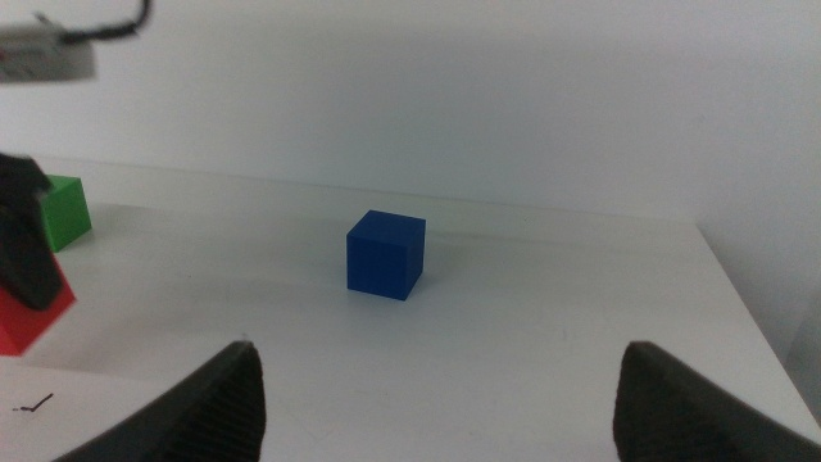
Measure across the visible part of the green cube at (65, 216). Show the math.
Actual size: about 6.3 cm
Endpoints: (55, 174), (72, 241)
Size in pixels = sqrt((72 - 55)^2 + (241 - 174)^2) = 69 px
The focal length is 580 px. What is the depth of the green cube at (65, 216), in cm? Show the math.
Distance from the camera = focal length * actual size / size in pixels = 580 * 6.3 / 69 = 53.0 cm
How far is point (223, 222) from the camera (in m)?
0.57
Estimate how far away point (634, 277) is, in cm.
50.9
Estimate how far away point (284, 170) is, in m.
0.66
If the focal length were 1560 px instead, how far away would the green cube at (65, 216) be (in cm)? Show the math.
Distance from the camera = focal length * actual size / size in pixels = 1560 * 6.3 / 69 = 142.4 cm
